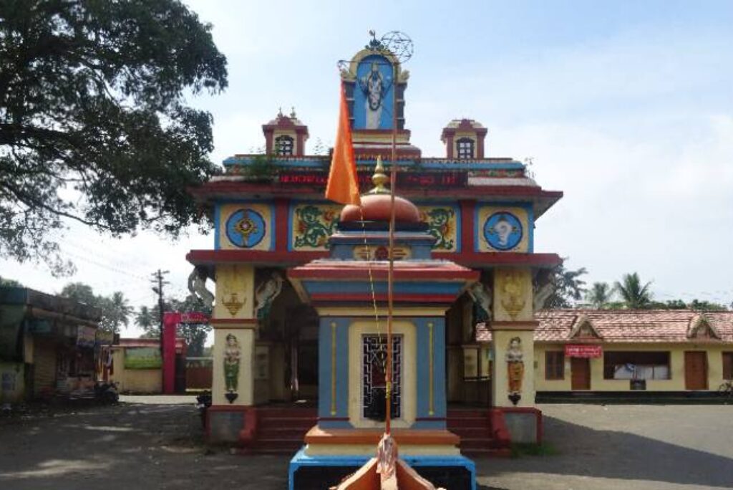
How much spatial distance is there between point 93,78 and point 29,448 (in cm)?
1022

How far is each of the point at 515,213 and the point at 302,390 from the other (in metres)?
8.11

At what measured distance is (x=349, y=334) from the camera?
33.3ft

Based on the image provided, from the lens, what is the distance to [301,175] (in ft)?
53.5

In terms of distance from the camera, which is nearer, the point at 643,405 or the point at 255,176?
the point at 255,176

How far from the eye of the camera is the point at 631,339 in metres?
32.8

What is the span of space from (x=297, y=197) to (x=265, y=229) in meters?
0.92

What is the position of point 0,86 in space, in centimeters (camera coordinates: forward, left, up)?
(2103, 953, 413)

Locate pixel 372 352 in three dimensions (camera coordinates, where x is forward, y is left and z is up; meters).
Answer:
(10.20, -0.08, -1.35)

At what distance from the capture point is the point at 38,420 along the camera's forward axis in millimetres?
21938

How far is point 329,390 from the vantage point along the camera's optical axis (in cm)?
1000

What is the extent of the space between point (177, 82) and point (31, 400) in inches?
490

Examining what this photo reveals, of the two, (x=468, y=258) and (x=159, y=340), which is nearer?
(x=468, y=258)

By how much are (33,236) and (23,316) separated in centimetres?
317

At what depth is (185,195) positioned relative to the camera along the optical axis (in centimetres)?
2250

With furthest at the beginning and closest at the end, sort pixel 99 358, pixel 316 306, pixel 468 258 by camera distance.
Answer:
pixel 99 358, pixel 468 258, pixel 316 306

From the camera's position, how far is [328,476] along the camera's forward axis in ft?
31.5

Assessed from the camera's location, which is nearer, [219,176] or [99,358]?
[219,176]

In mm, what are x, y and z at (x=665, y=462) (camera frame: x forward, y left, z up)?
(14281, -5280, -3838)

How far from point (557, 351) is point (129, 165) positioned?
1927 cm

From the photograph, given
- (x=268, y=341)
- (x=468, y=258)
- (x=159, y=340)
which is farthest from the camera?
(x=159, y=340)

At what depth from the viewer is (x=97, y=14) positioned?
779 inches

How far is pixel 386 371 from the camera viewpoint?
948cm
